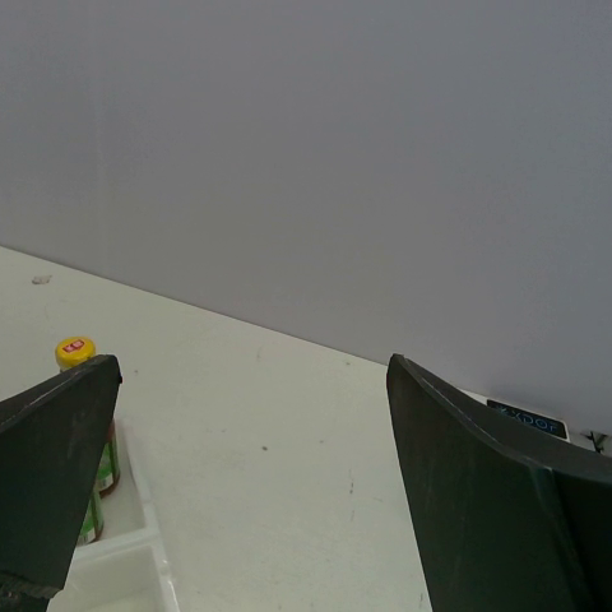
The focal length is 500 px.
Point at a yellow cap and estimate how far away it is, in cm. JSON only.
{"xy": [77, 349], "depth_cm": 42.7}
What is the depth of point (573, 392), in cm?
69.1
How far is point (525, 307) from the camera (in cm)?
64.4
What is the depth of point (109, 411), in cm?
14.5
